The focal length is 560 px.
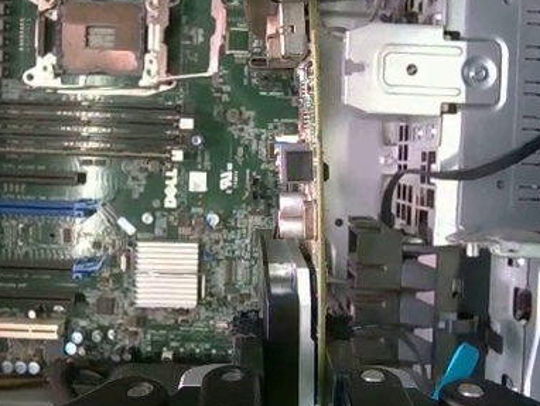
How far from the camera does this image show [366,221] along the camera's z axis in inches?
12.60

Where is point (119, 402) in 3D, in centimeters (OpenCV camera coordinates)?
(-2.6, 3.5, 9.8)

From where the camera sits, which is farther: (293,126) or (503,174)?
(293,126)

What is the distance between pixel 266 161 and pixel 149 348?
0.498 feet

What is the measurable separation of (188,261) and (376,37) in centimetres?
18.8

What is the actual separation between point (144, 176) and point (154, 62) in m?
0.076

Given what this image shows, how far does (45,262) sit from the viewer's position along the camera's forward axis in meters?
0.377

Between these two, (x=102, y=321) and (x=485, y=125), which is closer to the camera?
(x=485, y=125)

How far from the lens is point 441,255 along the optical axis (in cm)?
30.5

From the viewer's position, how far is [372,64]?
0.295 meters

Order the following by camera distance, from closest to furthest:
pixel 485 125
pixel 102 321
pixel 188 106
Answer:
pixel 485 125 < pixel 188 106 < pixel 102 321

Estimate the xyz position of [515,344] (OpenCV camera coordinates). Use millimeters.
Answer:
(131, 75, 301)

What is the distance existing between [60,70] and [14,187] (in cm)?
8.5

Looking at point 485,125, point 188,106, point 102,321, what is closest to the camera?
point 485,125

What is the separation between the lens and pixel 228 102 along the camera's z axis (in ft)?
1.227

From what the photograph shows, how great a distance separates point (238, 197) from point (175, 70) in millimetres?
96

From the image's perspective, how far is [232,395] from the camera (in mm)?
102

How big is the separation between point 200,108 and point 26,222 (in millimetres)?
142

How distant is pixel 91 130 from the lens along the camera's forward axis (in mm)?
370

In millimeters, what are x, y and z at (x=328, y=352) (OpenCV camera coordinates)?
(14, 36, 135)

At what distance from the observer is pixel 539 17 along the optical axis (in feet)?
0.974

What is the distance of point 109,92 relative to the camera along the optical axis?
36.9cm

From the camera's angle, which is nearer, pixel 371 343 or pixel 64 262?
pixel 371 343
